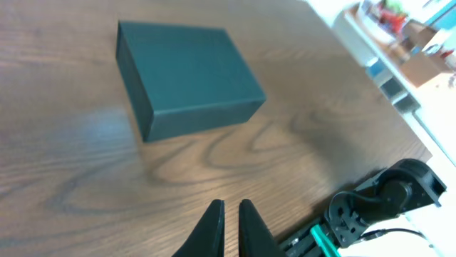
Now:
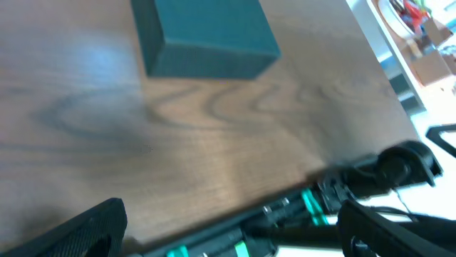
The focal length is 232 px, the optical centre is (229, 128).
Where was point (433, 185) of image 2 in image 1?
[439, 205]
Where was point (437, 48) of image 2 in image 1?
[421, 49]
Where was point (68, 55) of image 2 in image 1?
[68, 138]
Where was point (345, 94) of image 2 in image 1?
[338, 114]
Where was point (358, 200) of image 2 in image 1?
[369, 225]
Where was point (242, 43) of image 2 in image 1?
[227, 96]
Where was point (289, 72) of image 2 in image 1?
[279, 105]
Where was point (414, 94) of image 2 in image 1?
[408, 95]
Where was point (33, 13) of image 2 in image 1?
[35, 106]
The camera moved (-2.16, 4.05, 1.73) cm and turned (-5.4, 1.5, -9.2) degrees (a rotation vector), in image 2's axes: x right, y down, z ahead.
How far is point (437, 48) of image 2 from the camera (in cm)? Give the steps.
Same point in image 1: (421, 49)
Lens distortion: small
Corrected for the turn = (421, 49) rotated by (5.4, -1.5, 9.2) degrees = (429, 58)
Shift in y = 58 - 48 = 10 px
Pixels from centre = 58 - 128 = -70 px
Depth = (focal length × move down - pixels from centre × move ahead) / shift = (232 × 4.05 - (-70) × 1.73) / 10 = (939.6 - (-121.1)) / 10 = 1060.7 / 10 = 106.1 cm
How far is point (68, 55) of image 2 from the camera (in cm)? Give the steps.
Same point in image 1: (68, 138)
Lens distortion: small
Corrected for the turn = (68, 138) rotated by (5.4, -1.5, 9.2) degrees = (60, 89)
Shift in y = 89 - 55 = 34 px
Pixels from centre = 89 - 128 = -39 px
Depth = (focal length × move down - pixels from centre × move ahead) / shift = (232 × 4.05 - (-39) × 1.73) / 34 = (939.6 - (-67.47)) / 34 = 1007.07 / 34 = 29.6 cm
